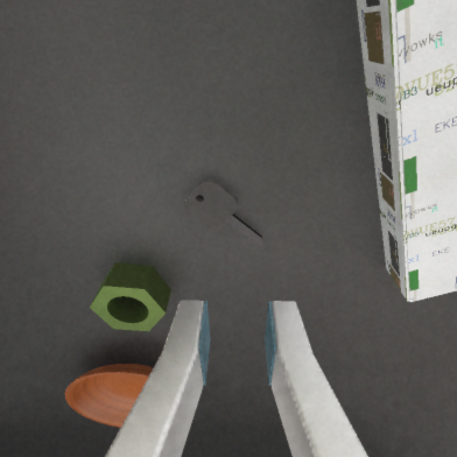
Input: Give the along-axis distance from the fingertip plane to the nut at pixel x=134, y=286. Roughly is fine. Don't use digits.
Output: four centimetres
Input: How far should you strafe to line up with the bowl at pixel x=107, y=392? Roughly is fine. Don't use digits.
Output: twelve centimetres left
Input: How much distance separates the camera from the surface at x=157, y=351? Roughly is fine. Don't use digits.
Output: twenty-three centimetres
